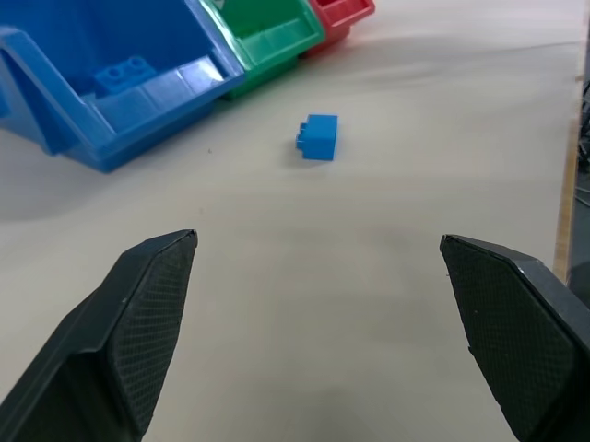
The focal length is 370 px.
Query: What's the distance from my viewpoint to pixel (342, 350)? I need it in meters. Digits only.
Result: 0.116
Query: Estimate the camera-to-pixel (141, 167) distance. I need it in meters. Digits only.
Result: 0.227
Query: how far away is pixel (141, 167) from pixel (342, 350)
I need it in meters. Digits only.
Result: 0.174
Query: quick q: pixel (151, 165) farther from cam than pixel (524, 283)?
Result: yes
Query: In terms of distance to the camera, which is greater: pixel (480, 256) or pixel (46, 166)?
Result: pixel (46, 166)
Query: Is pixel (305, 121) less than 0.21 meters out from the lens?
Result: no
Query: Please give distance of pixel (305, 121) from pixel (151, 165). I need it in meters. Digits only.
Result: 0.112
